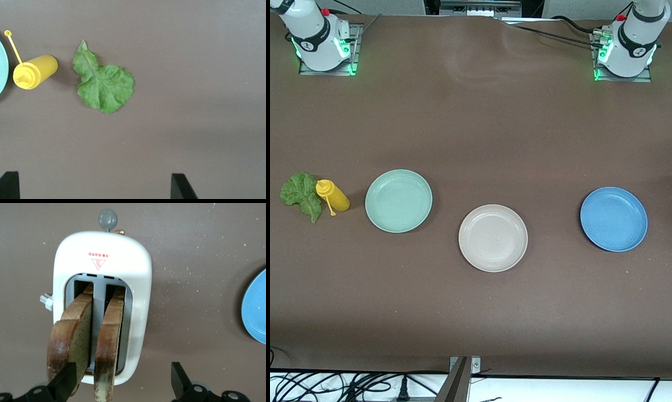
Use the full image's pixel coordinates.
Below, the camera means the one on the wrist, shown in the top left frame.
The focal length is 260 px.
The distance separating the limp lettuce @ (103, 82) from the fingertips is 41 cm.
